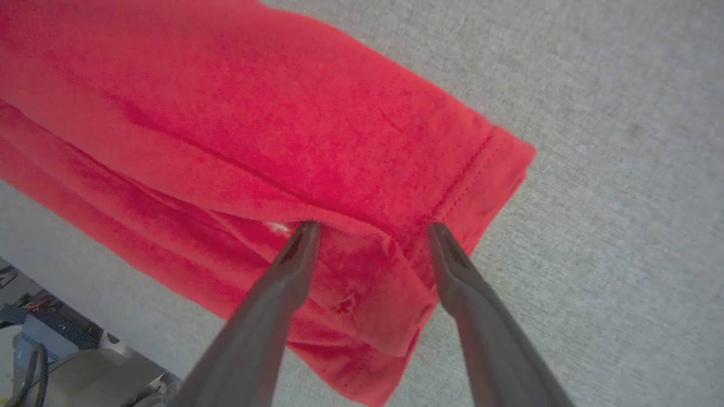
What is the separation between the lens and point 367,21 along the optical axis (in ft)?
0.374

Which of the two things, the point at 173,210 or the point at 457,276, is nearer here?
the point at 457,276

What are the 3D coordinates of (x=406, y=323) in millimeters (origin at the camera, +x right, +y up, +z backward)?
(18, -49, -111)

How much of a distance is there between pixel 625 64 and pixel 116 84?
0.714 feet

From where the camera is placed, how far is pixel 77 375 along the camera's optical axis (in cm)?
26.8

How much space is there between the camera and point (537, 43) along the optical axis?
4.30 inches

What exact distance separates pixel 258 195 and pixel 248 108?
0.121 feet

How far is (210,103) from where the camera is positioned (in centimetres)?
11.8

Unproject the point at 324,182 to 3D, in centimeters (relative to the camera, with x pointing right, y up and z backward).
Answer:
(-1.6, 0.8, -11.5)

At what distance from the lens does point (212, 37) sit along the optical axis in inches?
4.50

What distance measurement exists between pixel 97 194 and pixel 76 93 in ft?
0.158

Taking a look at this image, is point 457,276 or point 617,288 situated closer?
point 457,276

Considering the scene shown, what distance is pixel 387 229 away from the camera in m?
0.113

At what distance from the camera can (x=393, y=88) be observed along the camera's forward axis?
0.108 m

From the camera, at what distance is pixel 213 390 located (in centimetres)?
5.1

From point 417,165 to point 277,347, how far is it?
7.7 centimetres

